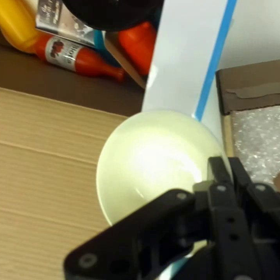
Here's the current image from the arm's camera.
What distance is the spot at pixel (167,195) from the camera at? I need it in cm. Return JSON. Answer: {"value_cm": 12.0}
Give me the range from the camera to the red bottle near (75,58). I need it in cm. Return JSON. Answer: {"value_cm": 32.6}
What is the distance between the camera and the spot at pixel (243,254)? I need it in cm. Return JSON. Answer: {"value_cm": 7.7}
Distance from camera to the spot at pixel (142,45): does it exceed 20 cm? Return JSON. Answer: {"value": true}
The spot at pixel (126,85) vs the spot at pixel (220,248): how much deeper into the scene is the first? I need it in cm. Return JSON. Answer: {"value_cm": 24.6}
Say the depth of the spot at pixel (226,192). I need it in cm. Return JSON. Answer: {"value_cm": 12.1}
